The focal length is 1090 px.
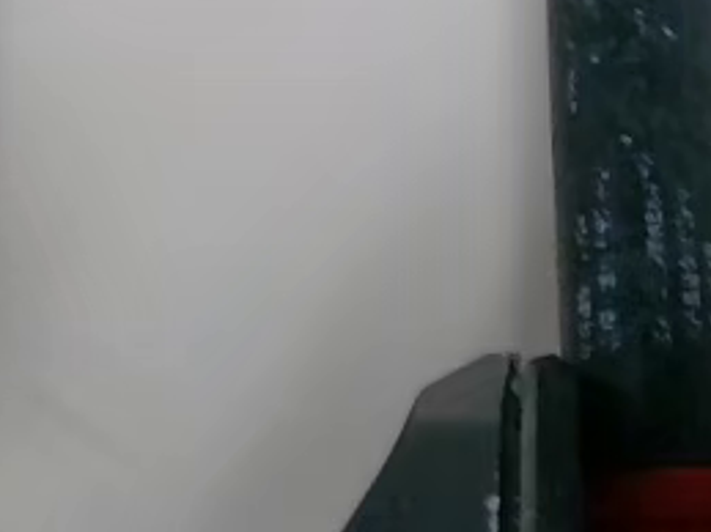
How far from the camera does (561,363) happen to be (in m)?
0.08

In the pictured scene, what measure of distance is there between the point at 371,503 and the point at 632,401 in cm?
2.3

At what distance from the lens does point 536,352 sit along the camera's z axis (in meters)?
0.12

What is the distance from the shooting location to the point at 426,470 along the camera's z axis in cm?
7.2

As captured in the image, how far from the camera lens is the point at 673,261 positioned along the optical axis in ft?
0.27

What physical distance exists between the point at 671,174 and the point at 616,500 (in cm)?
2.7

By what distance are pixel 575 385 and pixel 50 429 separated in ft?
0.23

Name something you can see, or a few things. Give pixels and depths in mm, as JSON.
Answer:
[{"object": "red marker", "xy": [640, 86], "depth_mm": 88}]

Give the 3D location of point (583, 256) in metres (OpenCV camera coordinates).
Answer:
(0.019, -0.001, 0.087)

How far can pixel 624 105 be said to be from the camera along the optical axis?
8.8cm

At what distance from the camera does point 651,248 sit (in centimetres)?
8.4

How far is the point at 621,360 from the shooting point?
8.2cm

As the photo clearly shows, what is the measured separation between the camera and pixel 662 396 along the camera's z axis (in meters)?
0.08

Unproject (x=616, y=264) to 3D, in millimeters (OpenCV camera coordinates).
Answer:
(21, 0, 85)

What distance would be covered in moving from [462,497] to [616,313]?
23mm

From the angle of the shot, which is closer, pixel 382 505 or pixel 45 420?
pixel 382 505
